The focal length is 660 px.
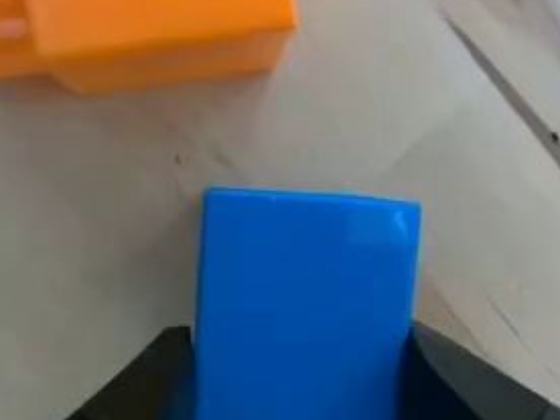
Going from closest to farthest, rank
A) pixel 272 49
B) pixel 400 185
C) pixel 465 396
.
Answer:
1. pixel 465 396
2. pixel 272 49
3. pixel 400 185

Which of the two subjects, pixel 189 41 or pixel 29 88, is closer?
pixel 189 41

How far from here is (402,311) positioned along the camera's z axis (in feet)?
0.317

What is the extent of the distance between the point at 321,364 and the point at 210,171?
4.6cm

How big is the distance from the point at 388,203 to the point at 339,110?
0.117 feet

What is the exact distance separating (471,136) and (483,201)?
13 mm

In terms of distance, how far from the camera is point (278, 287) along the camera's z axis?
94 millimetres

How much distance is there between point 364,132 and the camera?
5.03 inches

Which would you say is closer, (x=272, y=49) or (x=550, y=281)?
(x=272, y=49)

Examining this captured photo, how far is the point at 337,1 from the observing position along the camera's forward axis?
0.415 ft

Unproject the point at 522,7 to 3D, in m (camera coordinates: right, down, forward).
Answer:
(0.046, -0.038, 0.130)

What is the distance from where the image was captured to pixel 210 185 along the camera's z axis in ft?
0.409

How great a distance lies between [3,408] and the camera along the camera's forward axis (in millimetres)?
121

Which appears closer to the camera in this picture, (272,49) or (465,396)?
(465,396)

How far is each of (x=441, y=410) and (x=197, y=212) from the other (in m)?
0.061

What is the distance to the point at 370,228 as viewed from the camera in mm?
96

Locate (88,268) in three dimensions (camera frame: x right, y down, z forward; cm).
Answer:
(-3.6, 1.1, 12.2)

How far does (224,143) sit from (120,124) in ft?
0.064

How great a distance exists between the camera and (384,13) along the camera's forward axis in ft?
0.418

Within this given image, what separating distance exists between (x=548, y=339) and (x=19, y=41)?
111 mm

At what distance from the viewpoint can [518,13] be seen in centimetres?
13.0

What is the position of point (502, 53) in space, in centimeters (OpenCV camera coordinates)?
(4.2, -3.0, 13.0)

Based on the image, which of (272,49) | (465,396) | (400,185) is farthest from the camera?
(400,185)
